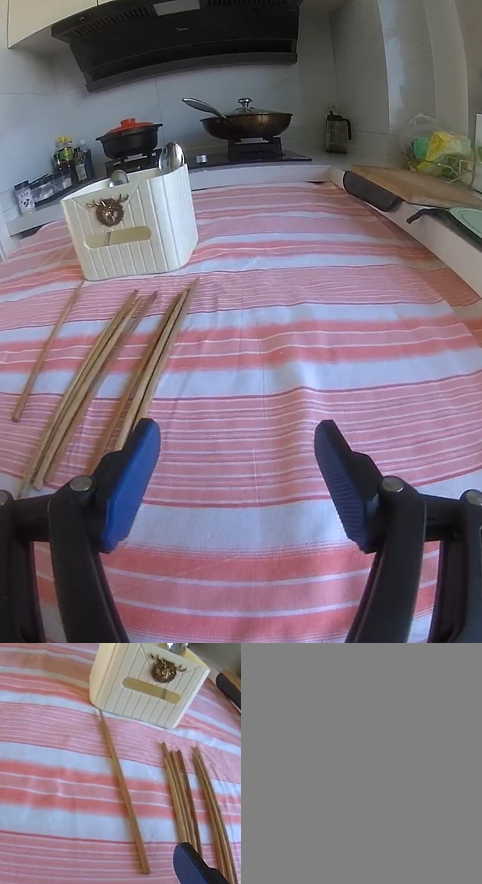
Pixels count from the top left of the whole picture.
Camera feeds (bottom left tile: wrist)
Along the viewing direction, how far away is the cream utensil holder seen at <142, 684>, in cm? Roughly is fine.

32

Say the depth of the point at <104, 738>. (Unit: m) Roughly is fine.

0.30

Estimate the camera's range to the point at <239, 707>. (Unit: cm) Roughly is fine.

64

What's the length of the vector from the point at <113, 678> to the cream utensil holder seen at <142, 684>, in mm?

43

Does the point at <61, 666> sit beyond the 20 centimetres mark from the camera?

yep

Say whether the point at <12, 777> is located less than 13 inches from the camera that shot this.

yep

